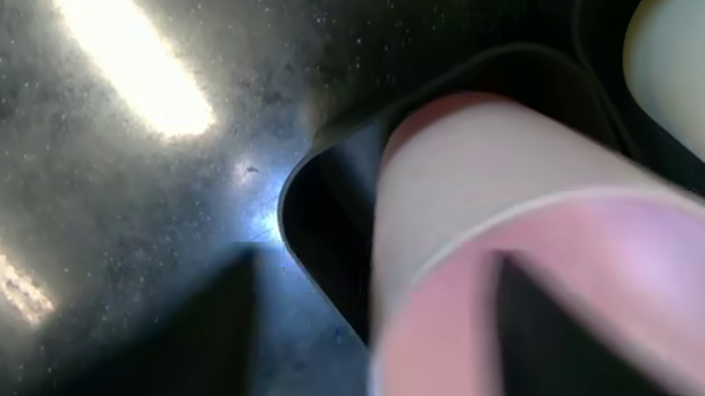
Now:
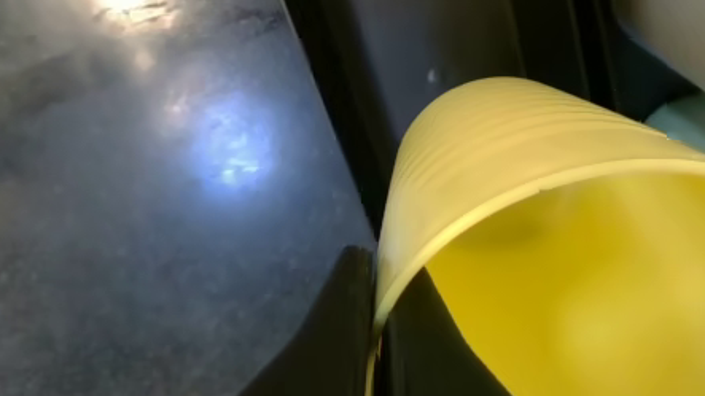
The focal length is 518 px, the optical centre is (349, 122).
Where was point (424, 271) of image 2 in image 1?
on the gripper
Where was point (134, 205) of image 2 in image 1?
out of view
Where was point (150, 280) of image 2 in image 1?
out of view
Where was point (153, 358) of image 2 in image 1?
out of view
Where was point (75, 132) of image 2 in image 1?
out of view
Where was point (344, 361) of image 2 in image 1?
on the gripper
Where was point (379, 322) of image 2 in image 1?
on the gripper
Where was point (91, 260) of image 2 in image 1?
out of view
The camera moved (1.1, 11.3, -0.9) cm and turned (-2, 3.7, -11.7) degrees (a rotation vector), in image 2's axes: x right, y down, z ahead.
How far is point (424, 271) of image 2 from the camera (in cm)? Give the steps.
In image 1: it moves with the camera, so can't triangulate
Depth ≈ 8.8 cm
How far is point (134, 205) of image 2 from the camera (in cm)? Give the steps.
In image 1: out of view, so can't triangulate
Depth ≈ 22.4 cm
